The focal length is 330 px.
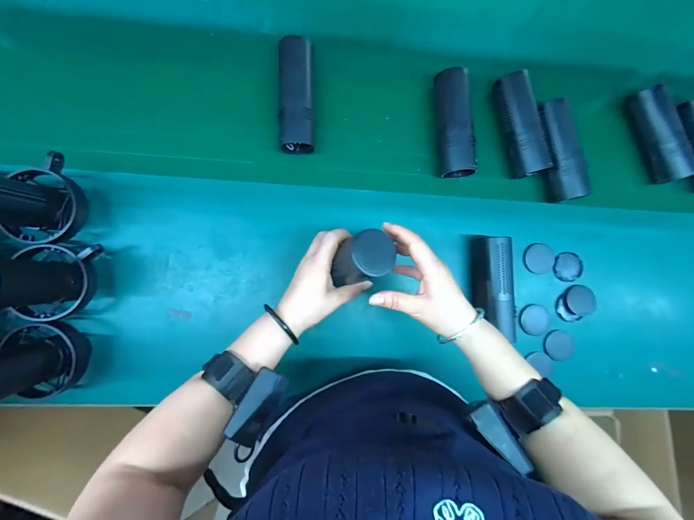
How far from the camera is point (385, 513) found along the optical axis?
17.2 cm

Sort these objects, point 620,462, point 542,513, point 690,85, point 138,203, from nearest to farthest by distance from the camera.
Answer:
point 542,513 → point 620,462 → point 138,203 → point 690,85

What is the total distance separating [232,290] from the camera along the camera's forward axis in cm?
51.0

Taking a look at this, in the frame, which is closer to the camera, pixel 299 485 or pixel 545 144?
pixel 299 485

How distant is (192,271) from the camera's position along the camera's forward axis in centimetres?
50.8

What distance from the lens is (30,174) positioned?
1.457 ft

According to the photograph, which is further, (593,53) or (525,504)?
(593,53)

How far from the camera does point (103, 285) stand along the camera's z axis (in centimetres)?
49.3

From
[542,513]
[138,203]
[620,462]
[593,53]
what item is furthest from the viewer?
[593,53]

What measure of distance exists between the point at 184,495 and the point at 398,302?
272 mm

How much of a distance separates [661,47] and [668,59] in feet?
0.22

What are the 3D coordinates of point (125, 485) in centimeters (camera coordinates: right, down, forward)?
(-17.2, 17.5, 25.7)

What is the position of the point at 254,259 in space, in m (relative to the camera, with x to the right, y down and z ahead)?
(-0.145, -0.002, 0.513)

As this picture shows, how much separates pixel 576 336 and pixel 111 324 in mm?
750

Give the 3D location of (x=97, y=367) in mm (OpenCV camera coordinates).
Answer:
(-369, 159, 489)

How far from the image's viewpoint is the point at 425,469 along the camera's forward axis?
200 mm

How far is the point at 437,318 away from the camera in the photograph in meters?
0.35

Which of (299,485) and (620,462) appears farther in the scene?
(620,462)

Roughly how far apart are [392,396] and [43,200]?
0.49m

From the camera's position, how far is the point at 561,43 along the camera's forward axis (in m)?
1.42

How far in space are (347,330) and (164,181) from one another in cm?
37.6

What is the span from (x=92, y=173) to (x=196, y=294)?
0.791ft

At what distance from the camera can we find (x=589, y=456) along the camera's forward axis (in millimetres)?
295
